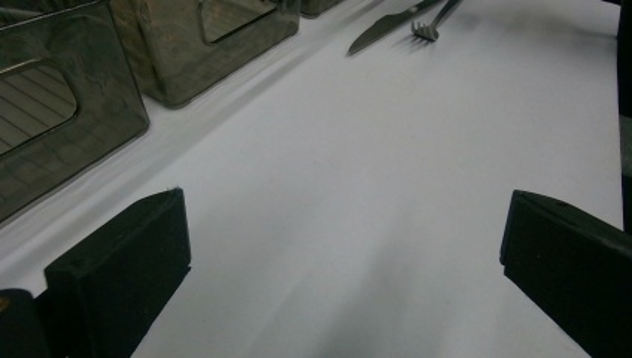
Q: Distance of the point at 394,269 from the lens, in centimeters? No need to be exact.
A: 15 cm
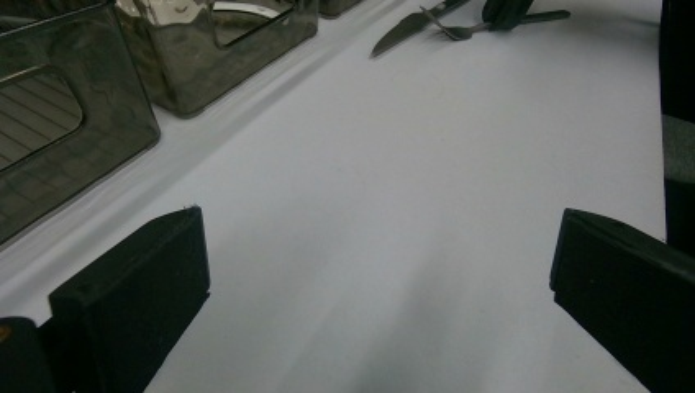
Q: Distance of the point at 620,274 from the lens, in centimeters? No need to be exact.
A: 7 cm
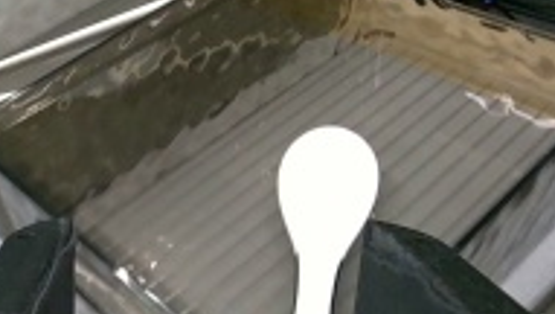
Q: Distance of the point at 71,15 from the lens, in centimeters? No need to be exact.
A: 43 cm
